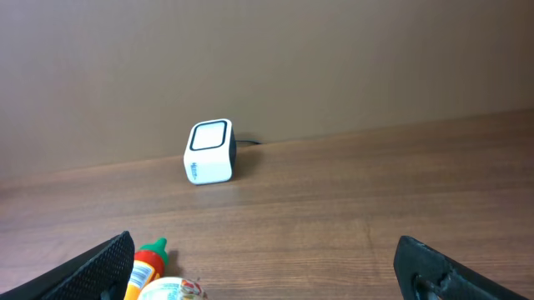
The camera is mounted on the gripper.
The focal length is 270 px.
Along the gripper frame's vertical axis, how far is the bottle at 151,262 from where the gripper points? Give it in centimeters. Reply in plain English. The up/down offset of the bottle at 151,262 from the tool axis, in the tool frame, is 17.4 cm down.
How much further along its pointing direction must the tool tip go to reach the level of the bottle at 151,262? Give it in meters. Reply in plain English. In the gripper's forward direction, the gap from the tips to the bottle at 151,262 measures 0.153 m.
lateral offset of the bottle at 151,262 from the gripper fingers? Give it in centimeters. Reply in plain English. The side offset from the fingertips to the bottle at 151,262 works out to 13.0 cm to the left.
